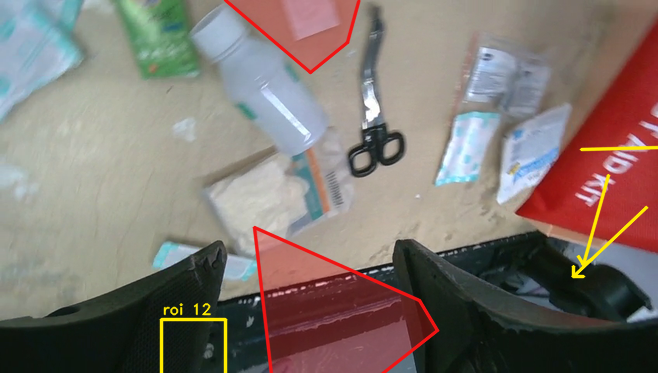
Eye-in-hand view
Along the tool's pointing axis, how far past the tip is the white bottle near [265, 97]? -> 0.101 m.
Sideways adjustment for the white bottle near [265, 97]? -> 0.035 m to the left.
